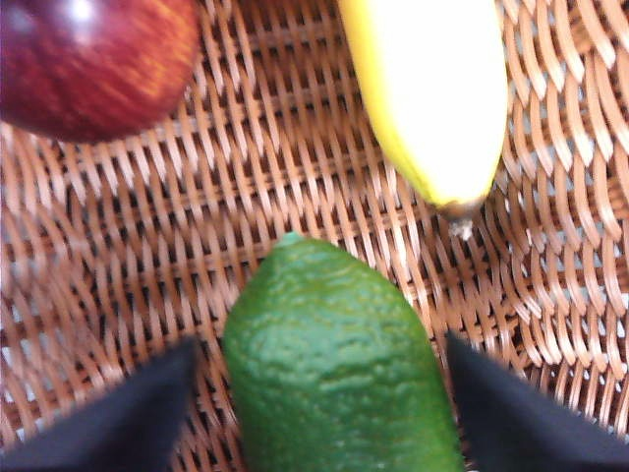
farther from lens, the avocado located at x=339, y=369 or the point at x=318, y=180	The point at x=318, y=180
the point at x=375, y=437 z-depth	9.3 cm
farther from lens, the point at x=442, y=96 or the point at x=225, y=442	The point at x=225, y=442
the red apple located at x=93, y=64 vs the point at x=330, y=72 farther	The point at x=330, y=72
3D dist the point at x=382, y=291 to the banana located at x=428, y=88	5.0 cm
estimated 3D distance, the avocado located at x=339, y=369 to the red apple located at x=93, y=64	8.4 cm
